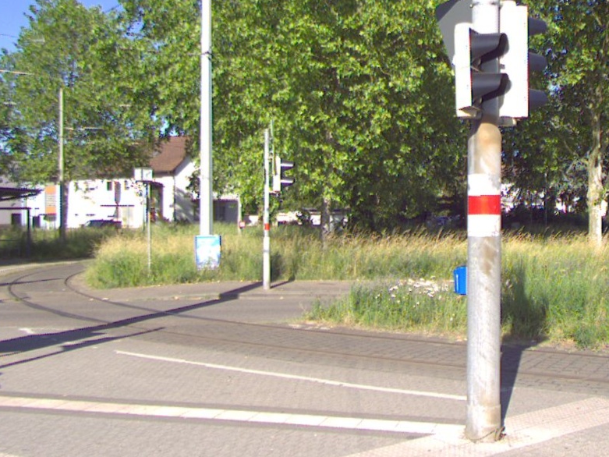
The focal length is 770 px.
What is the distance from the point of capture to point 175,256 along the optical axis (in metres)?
21.5

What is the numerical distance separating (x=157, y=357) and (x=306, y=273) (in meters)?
11.0

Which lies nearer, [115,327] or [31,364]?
[31,364]

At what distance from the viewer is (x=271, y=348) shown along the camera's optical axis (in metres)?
9.71

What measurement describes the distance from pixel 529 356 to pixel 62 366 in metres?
5.19

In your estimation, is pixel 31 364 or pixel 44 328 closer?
pixel 31 364

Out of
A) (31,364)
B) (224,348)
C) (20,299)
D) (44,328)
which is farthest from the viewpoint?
(20,299)

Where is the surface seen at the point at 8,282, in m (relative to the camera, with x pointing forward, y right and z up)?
(21.13, -7.73, -1.38)

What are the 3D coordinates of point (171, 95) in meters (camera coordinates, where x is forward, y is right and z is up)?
(29.64, -4.95, 4.80)

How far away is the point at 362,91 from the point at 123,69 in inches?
554

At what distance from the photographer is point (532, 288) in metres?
10.6

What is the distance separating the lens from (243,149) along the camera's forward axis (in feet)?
98.9

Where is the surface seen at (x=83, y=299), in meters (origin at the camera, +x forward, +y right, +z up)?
(16.51, -4.56, -1.42)

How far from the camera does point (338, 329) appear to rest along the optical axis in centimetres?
1139

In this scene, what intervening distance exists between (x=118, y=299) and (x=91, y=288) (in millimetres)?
2684

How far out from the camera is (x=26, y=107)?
4892 centimetres

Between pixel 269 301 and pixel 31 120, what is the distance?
3729cm

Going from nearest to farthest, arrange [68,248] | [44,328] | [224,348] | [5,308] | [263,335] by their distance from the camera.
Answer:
[224,348] → [263,335] → [44,328] → [5,308] → [68,248]

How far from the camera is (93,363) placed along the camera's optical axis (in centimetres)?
881

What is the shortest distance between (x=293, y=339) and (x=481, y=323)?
2.63 meters

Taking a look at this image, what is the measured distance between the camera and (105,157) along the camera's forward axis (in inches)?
2180

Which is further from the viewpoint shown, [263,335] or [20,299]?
[20,299]

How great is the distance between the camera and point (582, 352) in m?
8.92
